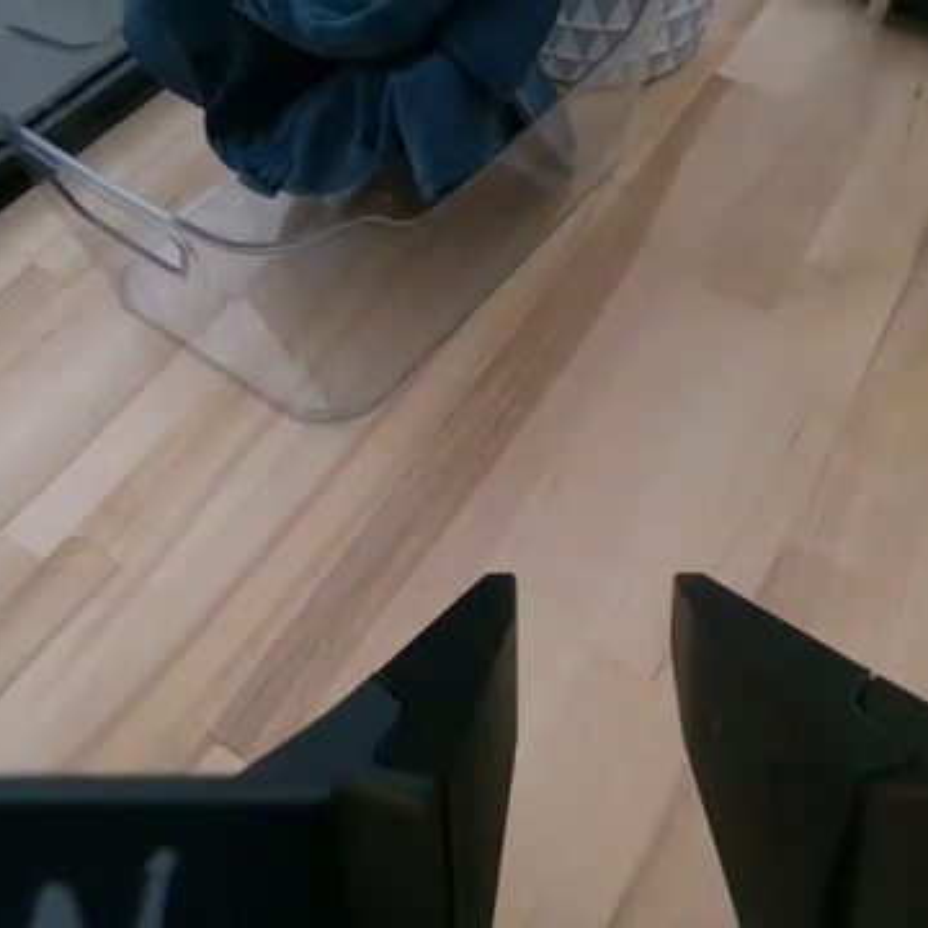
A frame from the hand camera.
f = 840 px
[request] Advance the TCP 0.098 metres along its approach direction: would it remain short of the cloth seen at x=341, y=88?
[reply] yep
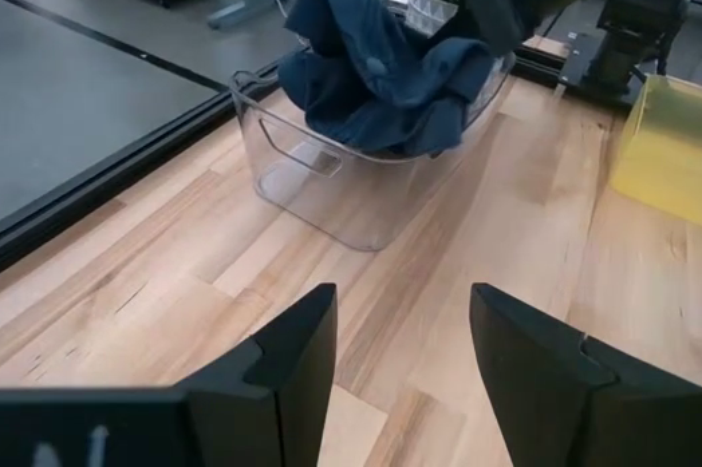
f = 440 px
[request] Advance the TCP 0.1 metres along its approach direction: would it remain short of the cloth seen at x=382, y=83?
[reply] yep
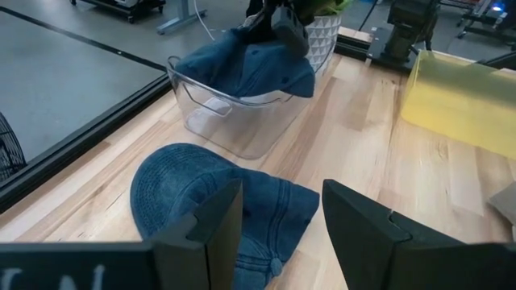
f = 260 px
[request] Advance the TCP 0.2 metres along its approach direction: would it remain short of the cloth seen at x=244, y=69?
[reply] yep
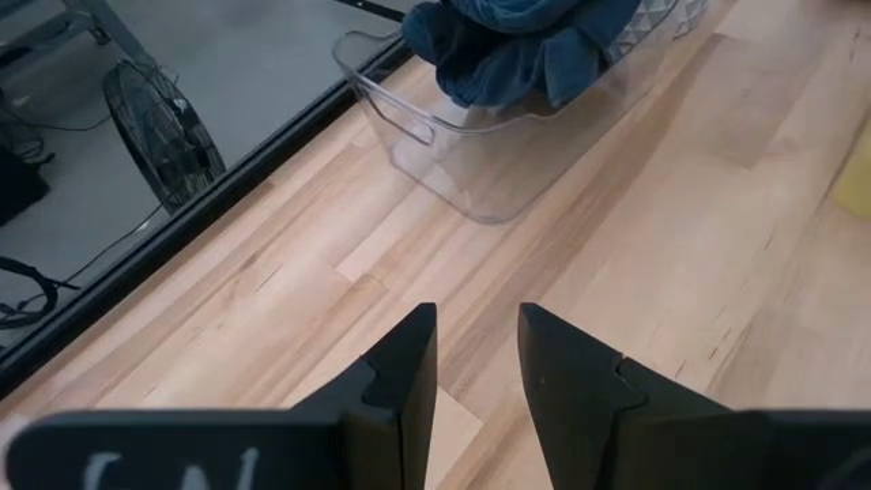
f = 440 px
[request] Advance the TCP 0.51 metres along its approach direction: would it remain short of the cloth seen at x=506, y=48?
[reply] nope
